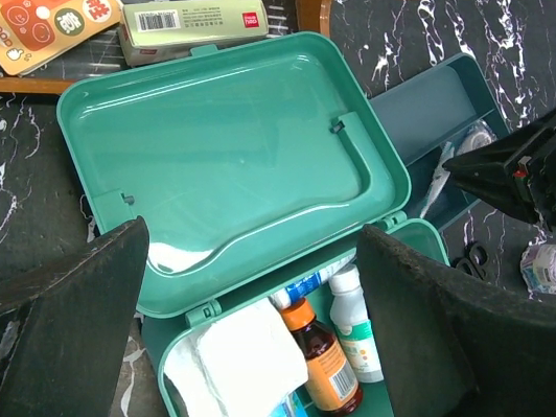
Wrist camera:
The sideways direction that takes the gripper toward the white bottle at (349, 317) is right.
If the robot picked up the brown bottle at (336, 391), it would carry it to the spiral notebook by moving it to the left in the frame.
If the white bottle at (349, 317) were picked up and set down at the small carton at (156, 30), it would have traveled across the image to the left.
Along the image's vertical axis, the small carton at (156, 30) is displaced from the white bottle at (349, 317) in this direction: up.
